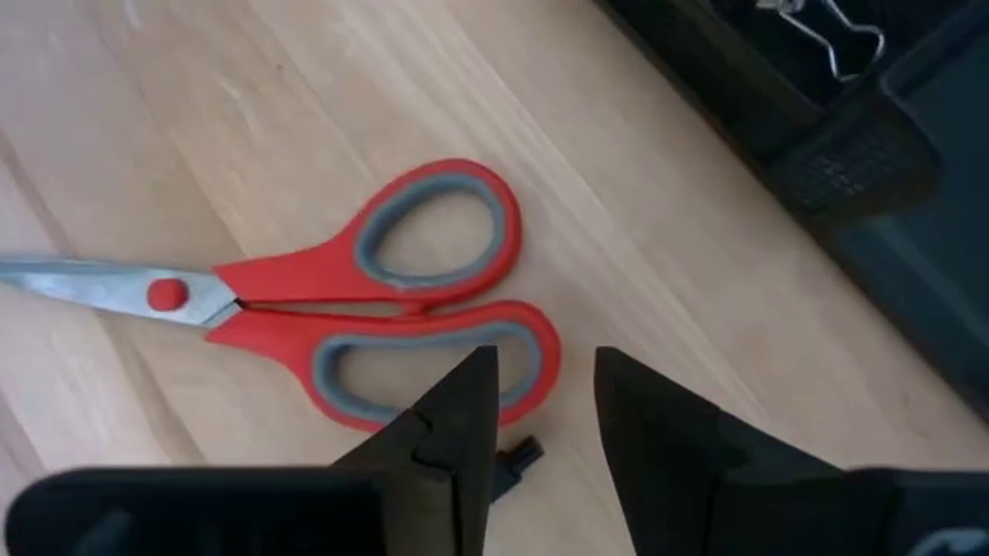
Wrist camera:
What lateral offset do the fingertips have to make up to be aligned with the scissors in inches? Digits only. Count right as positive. -2.2
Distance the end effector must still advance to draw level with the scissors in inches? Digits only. 1.4
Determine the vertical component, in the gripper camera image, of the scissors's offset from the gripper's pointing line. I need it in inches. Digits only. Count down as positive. -0.3
